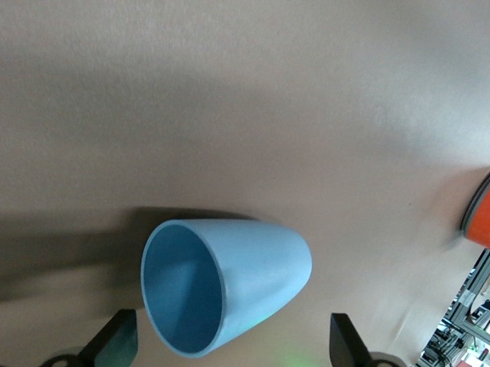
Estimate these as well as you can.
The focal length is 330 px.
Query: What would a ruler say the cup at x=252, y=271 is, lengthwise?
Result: approximately 112mm
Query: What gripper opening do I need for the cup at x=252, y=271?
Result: approximately 71mm
